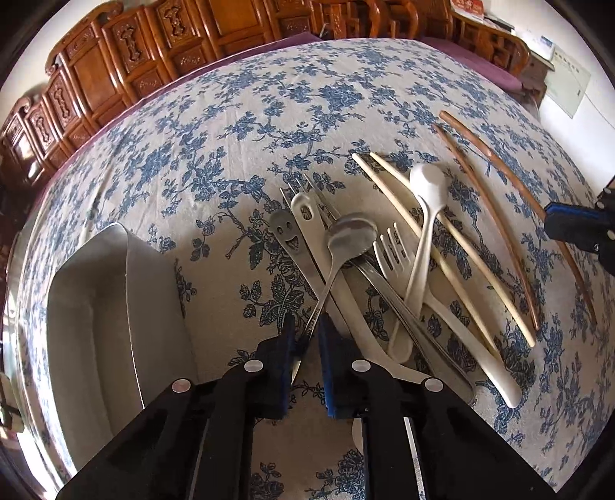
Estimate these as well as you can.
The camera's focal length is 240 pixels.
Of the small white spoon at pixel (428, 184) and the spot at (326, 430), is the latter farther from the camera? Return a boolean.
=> false
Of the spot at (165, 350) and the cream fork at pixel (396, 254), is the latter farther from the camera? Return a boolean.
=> true
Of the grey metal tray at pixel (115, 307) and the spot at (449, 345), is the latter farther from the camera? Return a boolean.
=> false
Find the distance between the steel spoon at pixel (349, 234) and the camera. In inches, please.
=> The steel spoon at pixel (349, 234) sits about 5.6 inches away.
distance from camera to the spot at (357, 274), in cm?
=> 14.0 centimeters or so.
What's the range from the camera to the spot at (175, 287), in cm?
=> Estimated at 14.6 centimeters.
